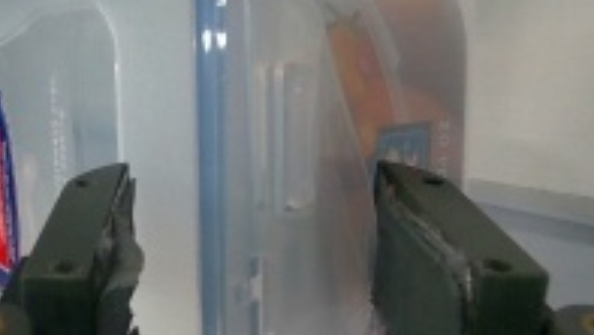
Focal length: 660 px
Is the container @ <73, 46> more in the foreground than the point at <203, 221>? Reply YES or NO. NO.
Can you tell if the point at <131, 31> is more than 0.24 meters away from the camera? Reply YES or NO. NO.
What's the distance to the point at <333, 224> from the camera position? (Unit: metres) 0.094
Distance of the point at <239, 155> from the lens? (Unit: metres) 0.082
